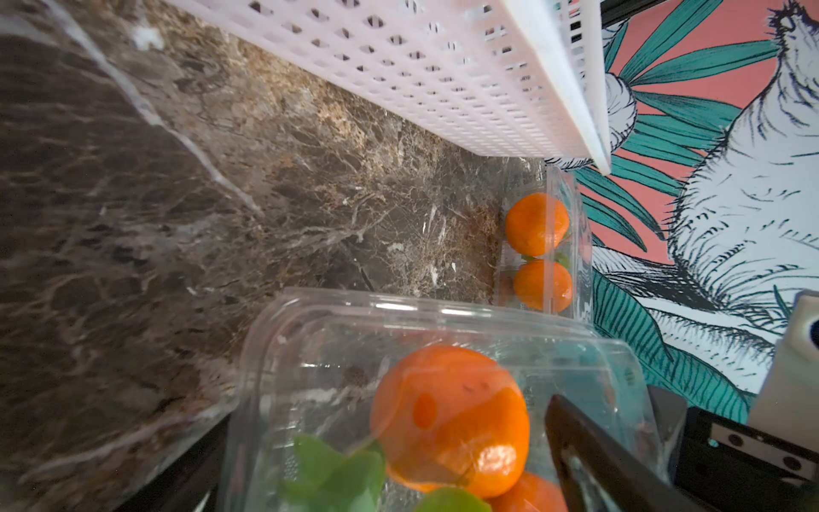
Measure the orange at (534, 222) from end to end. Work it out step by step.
True size ≈ 5.8 cm
Endpoints: (515, 203), (557, 245)
Size in the image = √((557 − 515)² + (245 − 203)²) = 59 px
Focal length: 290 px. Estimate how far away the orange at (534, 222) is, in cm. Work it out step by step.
Distance = focal length × true size ÷ size in the image = 290 × 5.8 ÷ 59 = 28.5 cm
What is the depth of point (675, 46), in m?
0.448
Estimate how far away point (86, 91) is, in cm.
8.1
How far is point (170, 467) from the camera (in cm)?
6.6
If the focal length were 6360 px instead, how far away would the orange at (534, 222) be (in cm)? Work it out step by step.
Distance = focal length × true size ÷ size in the image = 6360 × 5.8 ÷ 59 = 625.2 cm
